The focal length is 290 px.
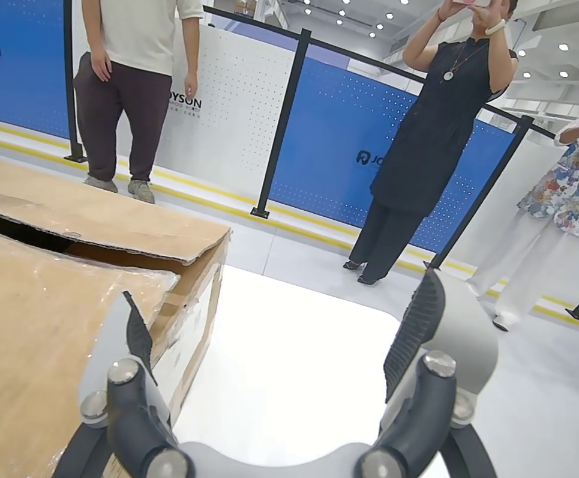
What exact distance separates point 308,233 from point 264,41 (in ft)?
4.141

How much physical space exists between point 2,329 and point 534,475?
1539 mm

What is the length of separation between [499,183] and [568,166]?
0.503m

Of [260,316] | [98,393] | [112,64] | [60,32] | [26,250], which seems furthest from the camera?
[60,32]

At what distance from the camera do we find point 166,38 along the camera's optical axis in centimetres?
136.7

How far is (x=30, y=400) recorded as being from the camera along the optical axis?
0.381 ft

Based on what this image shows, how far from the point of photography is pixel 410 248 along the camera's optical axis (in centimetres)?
229.6

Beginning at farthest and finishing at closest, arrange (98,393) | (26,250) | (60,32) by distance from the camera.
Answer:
1. (60,32)
2. (26,250)
3. (98,393)

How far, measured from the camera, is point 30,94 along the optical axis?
82.28 inches

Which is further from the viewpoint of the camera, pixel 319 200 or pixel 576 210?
pixel 319 200

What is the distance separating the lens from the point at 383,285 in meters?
1.761

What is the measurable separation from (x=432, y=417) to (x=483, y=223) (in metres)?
2.546

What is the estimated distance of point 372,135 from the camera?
196.5cm

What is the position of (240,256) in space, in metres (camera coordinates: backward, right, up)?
(-1.639, -0.268, -0.112)

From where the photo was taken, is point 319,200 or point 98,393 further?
point 319,200

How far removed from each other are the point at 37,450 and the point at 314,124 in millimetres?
2079

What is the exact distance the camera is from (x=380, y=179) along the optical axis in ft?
5.069

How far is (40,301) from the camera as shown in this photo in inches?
6.04

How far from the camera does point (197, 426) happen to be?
26.7 centimetres

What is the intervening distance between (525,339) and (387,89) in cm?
180.4

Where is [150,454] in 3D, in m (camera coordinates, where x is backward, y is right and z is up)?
(-0.057, -0.029, -0.045)

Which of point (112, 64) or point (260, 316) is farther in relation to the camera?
point (112, 64)

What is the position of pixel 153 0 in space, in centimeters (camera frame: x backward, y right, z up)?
(-124.6, -57.9, 101.4)
